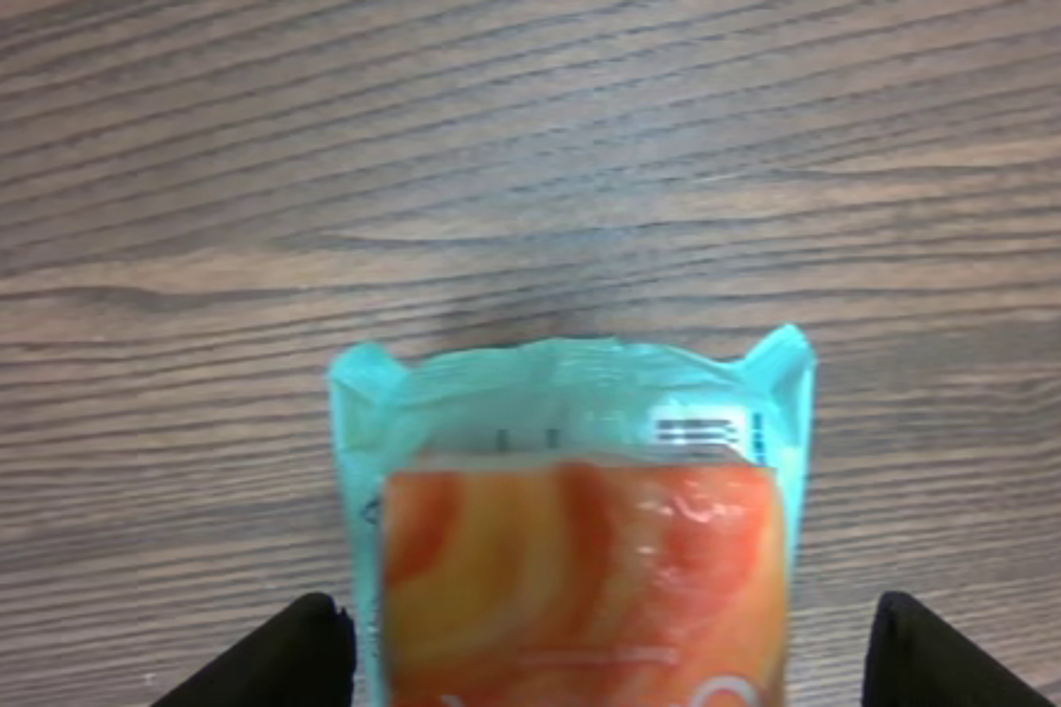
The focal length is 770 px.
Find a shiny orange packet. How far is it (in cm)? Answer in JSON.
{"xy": [585, 577], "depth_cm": 9.5}
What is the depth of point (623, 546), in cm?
9.6
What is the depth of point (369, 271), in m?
0.218
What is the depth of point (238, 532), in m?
0.219
